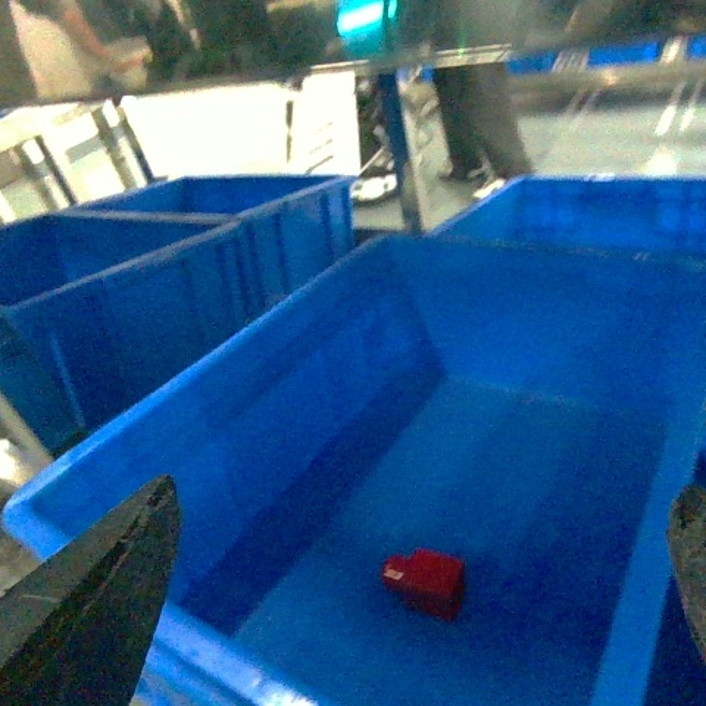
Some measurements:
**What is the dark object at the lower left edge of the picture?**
It appears to be one of the fingers of the gripper that carries the camera.

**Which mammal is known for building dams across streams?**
The beaver.

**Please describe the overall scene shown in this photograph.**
The photograph shows an indoor workspace containing several open plastic containers, with the nearest one holding a single small object. Dark gripper fingers are visible at the lower left and right edges. The background is blurred and includes metal framework and the legs of a person.

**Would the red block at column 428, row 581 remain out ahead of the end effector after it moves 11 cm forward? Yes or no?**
yes

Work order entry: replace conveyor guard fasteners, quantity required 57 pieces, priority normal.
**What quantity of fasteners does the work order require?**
The work order requires 57 pieces.

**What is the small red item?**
It is a small, block-like object with a pale mark on one side.

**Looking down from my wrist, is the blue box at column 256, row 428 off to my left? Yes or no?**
yes

